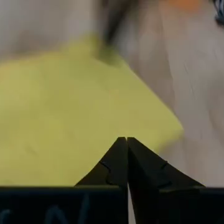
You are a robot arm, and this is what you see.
Q: distance from camera to the surface at <146, 133>, in inches? Leave out the unit.
A: 8.0
Q: Seen from the camera, which is farther off, the surface at <4, 143> or the surface at <10, 48>?
A: surface at <10, 48>
Q: depth of the surface at <217, 22> relative to the surface at <23, 132>, how much more
Answer in inches. Leave out the unit.
A: 10.6
